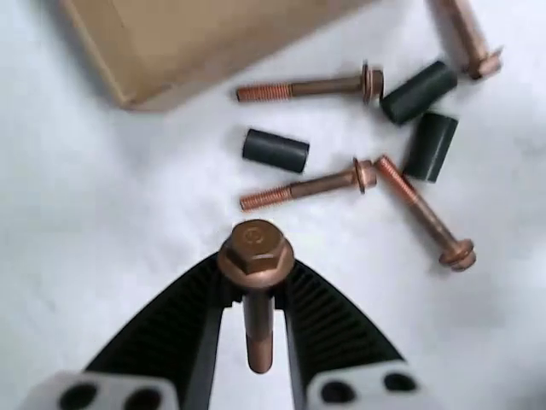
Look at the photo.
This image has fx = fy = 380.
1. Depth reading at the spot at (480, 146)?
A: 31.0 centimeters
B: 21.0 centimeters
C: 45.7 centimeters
B
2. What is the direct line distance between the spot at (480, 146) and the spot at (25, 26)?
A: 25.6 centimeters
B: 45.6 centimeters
A
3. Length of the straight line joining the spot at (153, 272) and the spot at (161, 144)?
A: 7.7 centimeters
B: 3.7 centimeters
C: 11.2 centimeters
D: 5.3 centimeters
A
